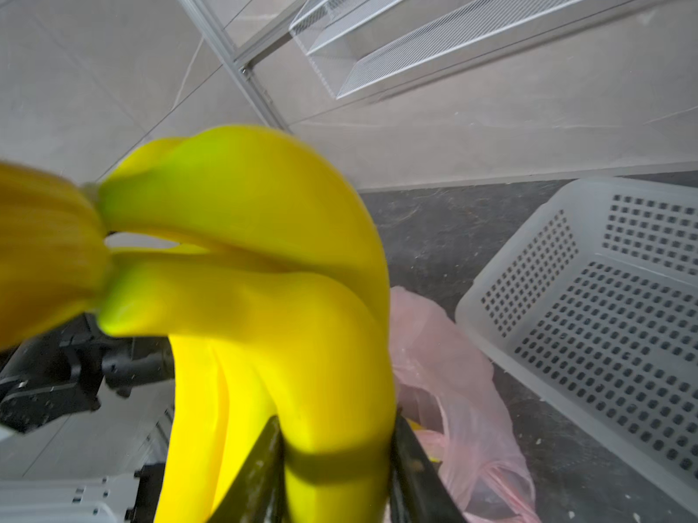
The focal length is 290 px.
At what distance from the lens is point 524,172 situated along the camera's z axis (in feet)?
1.916

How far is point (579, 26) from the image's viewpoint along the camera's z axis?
1.326 feet

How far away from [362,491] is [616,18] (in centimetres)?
57.1

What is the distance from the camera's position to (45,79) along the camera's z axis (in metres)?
0.520

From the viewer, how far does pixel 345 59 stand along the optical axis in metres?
0.558

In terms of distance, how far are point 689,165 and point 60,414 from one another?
2.648 feet

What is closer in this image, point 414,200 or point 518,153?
point 518,153

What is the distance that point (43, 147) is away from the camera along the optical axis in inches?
20.73

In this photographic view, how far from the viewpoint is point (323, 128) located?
2.567 feet

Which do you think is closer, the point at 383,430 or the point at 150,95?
the point at 383,430

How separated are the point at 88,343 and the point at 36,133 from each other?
0.520m

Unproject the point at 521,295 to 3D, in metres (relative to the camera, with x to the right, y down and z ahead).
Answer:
(0.233, 0.043, 0.402)

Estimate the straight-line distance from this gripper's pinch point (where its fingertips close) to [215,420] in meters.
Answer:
0.052

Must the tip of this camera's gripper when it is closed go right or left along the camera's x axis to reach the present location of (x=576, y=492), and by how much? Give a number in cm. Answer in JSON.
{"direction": "right", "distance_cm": 23.4}

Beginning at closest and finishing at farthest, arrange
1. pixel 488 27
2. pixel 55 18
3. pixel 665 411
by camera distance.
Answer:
pixel 665 411, pixel 488 27, pixel 55 18

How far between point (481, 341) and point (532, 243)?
14.6cm

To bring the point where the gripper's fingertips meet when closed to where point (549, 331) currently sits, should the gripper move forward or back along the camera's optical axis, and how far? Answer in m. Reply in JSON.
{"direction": "forward", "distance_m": 0.303}

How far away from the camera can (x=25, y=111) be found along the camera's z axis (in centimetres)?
50.6

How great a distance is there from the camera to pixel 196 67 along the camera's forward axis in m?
0.697

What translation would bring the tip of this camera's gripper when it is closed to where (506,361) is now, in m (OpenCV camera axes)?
(0.168, 0.048, 0.219)

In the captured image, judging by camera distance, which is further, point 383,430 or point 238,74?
point 238,74

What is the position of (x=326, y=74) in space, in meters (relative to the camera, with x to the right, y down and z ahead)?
(-0.041, -0.316, 0.530)

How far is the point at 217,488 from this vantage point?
107 millimetres

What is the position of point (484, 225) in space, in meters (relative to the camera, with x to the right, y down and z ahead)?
(0.255, -0.063, 0.560)

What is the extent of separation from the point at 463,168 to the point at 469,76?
6.94 inches

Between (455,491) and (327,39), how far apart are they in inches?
22.43

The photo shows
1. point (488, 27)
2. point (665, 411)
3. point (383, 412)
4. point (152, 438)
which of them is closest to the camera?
point (383, 412)
